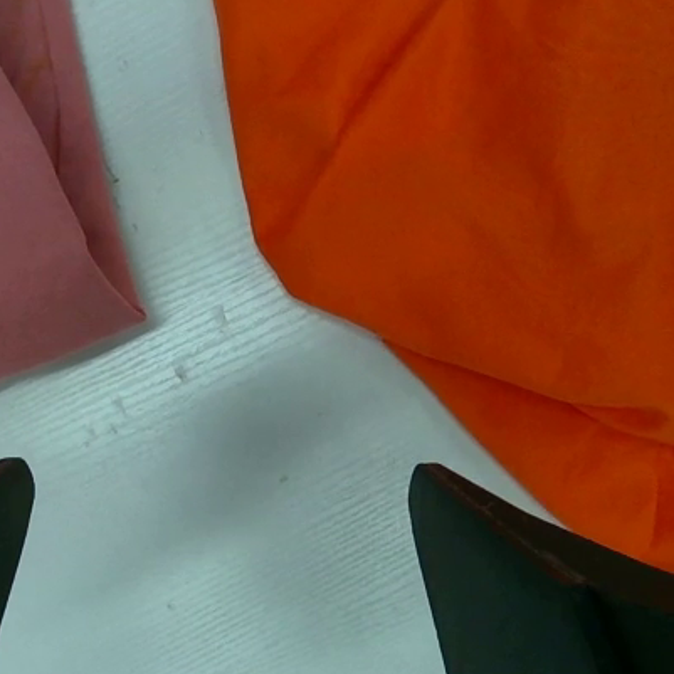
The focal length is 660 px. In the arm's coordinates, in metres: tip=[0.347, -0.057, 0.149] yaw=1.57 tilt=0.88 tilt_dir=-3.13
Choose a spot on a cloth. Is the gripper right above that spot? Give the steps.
Cloth: pixel (525, 180)
Going straight down, the gripper lands at: (236, 438)
Gap right in the image ≈ 0.098 m
Gap up in the image ≈ 0.091 m
Image right, in the arm's axes = (cos(yaw), sin(yaw)) = (cos(1.57), sin(1.57)) = (0.001, 1.000)
Image up, in the arm's axes = (-sin(yaw), cos(yaw)) = (-1.000, 0.001)
Move = gap right * image right + gap up * image up = 0.098 * (0.001, 1.000) + 0.091 * (-1.000, 0.001) = (-0.091, 0.098) m
Target = tip + move = (0.347, -0.057) + (-0.091, 0.098) = (0.256, 0.041) m
Distance to move = sqrt((-0.091)^2 + 0.098^2) = 0.134 m
Lined up (within 0.02 m)? 0.134 >= 0.02, so no
